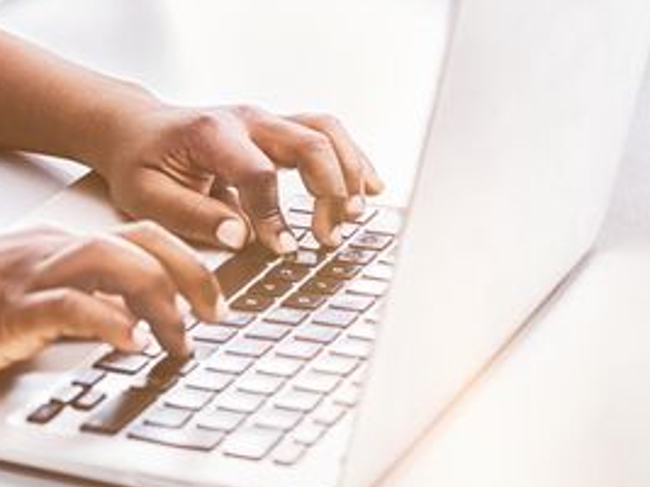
Need depth of the laptop keyboard at x=251, y=354 from the camera. (Unit: mm)
1086 mm

Need depth of the spot at pixel x=103, y=305 from the camera. (Unit: mm)
1055 mm

Need depth of the spot at pixel x=120, y=412 from the camera. (Unit: mm)
1041 mm

